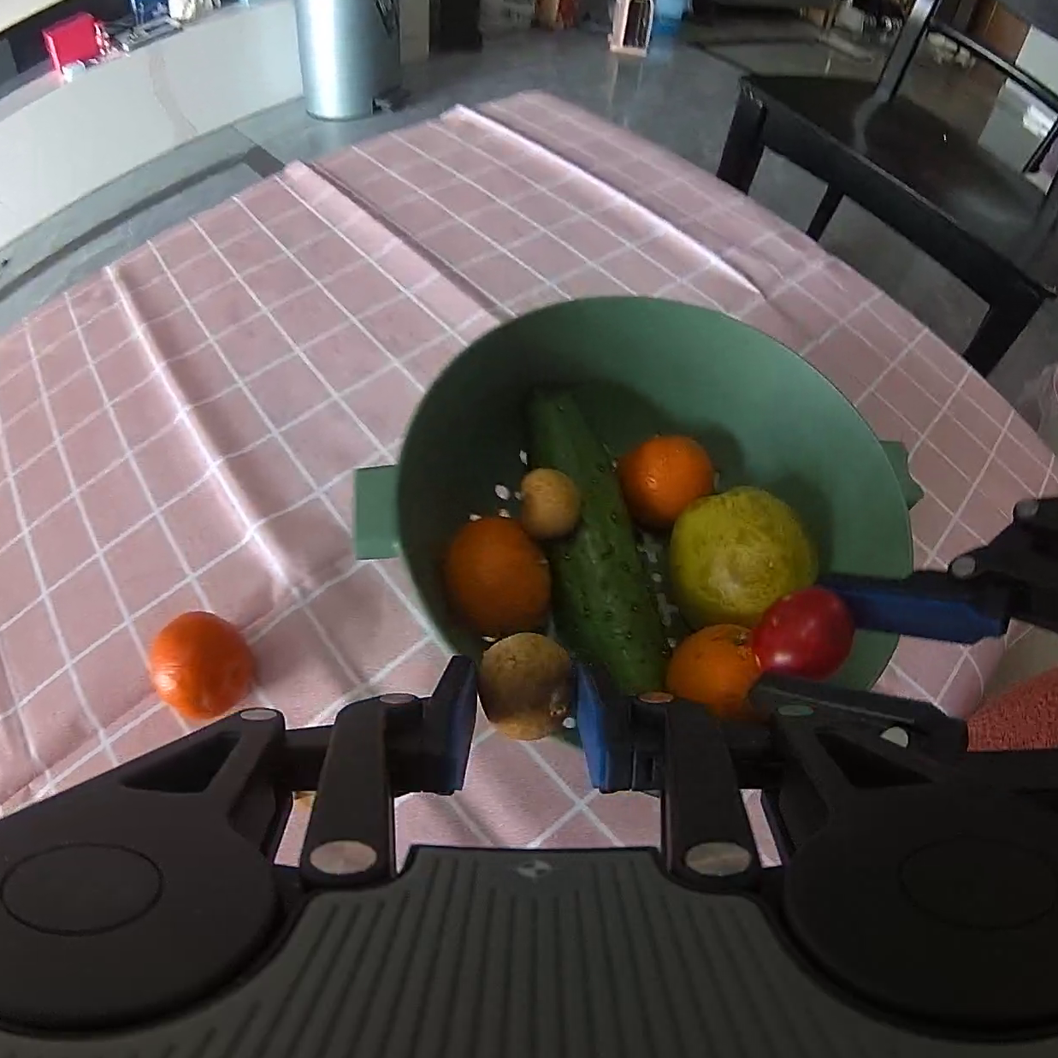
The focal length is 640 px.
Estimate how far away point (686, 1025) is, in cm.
3.8
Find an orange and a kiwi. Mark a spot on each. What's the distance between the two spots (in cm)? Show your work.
Orange: pixel (201, 664), depth ~ 21.5 cm
Kiwi: pixel (523, 694), depth ~ 14.1 cm
Gap in the image plane ~ 12.4 cm
Depth gap = 21.5 - 14.1 = 7.4 cm
Total distance = sqrt(gap in the image plane**2 + depth gap**2) = sqrt(12.4**2 + 7.4**2) = 14.4 cm
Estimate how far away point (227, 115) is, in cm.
122.2
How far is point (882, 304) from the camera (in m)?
0.41
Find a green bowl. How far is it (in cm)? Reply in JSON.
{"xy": [701, 335], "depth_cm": 27.3}
